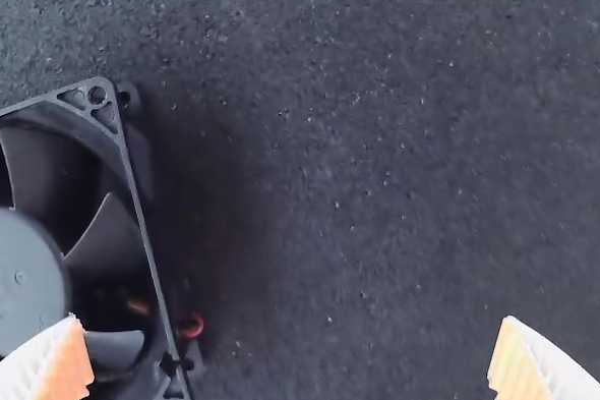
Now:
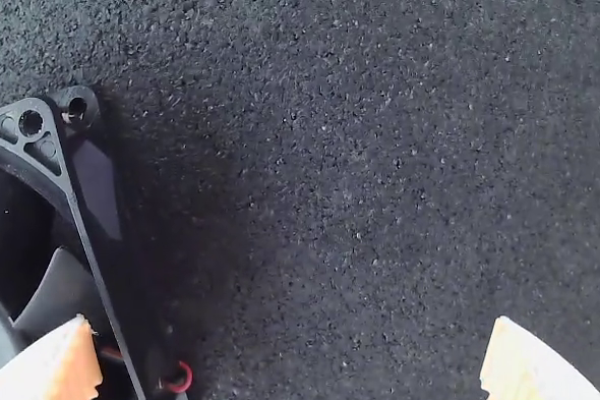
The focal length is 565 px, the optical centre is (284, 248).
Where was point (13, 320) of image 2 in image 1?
[64, 254]
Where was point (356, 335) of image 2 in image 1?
[338, 292]
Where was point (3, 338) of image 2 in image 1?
[54, 271]
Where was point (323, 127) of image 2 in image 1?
[309, 119]
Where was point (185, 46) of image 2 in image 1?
[206, 56]
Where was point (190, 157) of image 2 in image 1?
[208, 142]
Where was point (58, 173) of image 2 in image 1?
[115, 132]
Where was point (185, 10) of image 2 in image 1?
[206, 30]
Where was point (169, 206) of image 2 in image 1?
[189, 180]
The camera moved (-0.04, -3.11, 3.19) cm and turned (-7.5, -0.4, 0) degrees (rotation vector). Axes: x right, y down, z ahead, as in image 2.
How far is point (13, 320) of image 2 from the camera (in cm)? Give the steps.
Same point in image 1: (64, 254)
Lens distortion: too large to triangulate
Depth by eye: about 10.2 cm
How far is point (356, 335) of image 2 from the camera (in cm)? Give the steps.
Same point in image 1: (338, 292)
Lens distortion: small
Without the rotation = (338, 292) rotated by (7.5, 0.4, 0) degrees = (342, 218)
Shift in y = 218 - 335 = -117 px
Pixels from centre = 218 - 248 = -30 px
Depth = (focal length * move down - pixels from centre * move ahead) / shift = (565 * (-3.11) - (-30) * 3.19) / (-117) = (-1757.15 - (-95.7)) / (-117) = -1661.45 / (-117) = 14.2 cm
